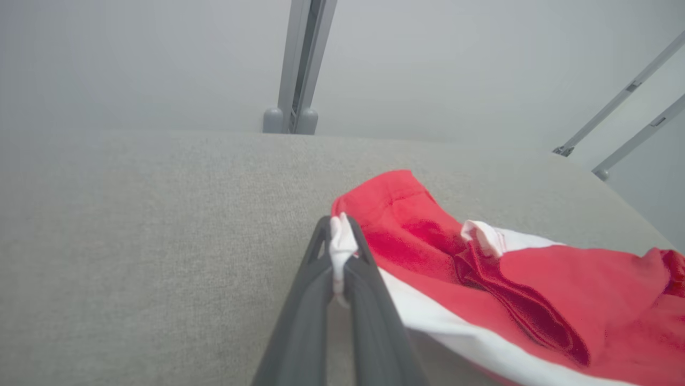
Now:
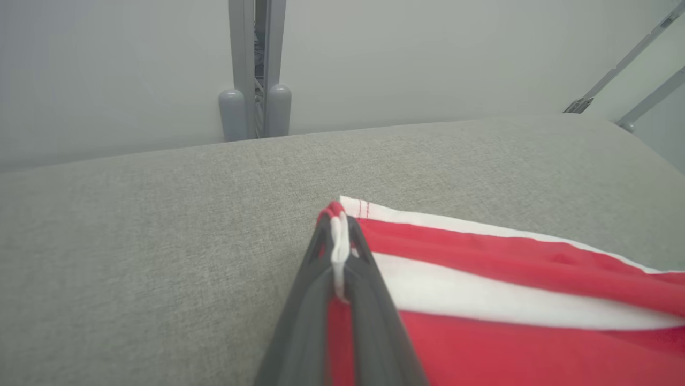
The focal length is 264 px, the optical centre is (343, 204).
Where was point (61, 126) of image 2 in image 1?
[146, 119]
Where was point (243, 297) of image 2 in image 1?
[299, 198]
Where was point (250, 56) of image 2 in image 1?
[292, 86]
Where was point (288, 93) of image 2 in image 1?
[315, 116]
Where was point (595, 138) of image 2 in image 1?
[549, 167]
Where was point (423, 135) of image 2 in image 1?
[410, 145]
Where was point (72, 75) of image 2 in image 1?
[167, 84]
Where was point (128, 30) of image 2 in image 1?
[214, 59]
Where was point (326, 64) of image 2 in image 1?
[347, 97]
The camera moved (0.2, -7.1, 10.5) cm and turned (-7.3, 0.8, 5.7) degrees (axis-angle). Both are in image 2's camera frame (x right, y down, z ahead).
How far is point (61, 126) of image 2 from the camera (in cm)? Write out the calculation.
In image 1: (146, 119)
Lens distortion: too large to triangulate
Depth by eye ≈ 34.2 cm
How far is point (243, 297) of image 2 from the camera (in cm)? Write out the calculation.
In image 1: (299, 198)
Lens distortion: small
With the camera's turn undone = (299, 198) rotated by (7.3, -0.8, -5.7) degrees = (293, 169)
Shift in y = 169 - 297 = -128 px
Pixels from centre = 169 - 204 = -35 px
Depth = (focal length · move down - pixels from centre · move ahead) / shift = (264 · (-7.1) - (-35) · 10.5) / (-128) = (-1874.4 - (-367.5)) / (-128) = -1506.9 / (-128) = 11.8 cm
